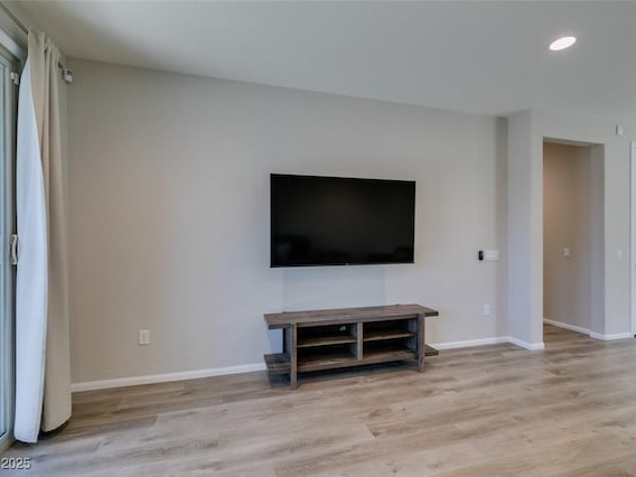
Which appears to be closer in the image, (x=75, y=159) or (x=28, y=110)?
(x=28, y=110)

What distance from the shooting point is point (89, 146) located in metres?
2.81

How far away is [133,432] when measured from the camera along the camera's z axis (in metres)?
2.25

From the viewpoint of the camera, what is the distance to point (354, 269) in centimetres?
346

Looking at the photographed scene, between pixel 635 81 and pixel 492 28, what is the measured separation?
6.11 feet

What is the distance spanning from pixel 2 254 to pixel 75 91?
1.46 m

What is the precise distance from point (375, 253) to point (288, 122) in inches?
59.0

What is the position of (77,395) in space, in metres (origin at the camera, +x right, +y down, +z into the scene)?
(-1.88, 1.23, 2.74)

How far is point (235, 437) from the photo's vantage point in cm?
219

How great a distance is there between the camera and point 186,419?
240 centimetres

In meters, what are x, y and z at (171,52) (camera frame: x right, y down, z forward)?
(-1.11, -1.42, 2.65)

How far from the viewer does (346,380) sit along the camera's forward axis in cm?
302

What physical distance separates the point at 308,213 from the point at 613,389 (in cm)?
295

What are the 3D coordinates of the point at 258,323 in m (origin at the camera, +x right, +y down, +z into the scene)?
(-0.55, 0.79, 3.21)

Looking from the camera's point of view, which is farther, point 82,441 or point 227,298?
point 227,298

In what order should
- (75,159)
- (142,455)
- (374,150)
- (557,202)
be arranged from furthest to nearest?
(557,202), (374,150), (75,159), (142,455)

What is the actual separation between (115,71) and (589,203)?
5350 millimetres

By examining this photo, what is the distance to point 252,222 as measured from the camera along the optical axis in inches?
125

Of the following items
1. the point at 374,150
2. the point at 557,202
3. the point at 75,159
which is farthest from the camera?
the point at 557,202

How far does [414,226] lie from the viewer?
3574mm

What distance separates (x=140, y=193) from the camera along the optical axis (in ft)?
9.61

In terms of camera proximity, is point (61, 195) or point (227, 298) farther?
point (227, 298)

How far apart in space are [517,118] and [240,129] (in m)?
3.10
